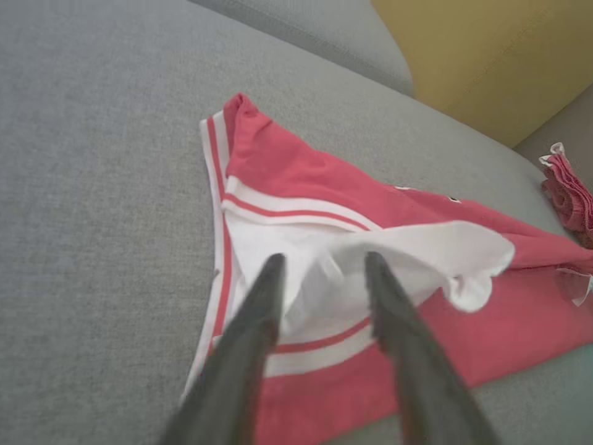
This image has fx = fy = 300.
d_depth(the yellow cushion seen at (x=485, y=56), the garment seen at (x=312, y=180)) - 14.9 in
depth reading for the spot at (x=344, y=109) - 11.6 in
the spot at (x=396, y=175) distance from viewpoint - 10.4 in
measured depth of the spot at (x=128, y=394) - 4.5 in
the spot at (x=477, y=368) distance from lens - 7.4 in
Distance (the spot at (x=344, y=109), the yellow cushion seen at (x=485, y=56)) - 18.8 in
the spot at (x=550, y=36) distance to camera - 20.0 in
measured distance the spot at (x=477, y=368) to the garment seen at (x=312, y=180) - 6.6 in
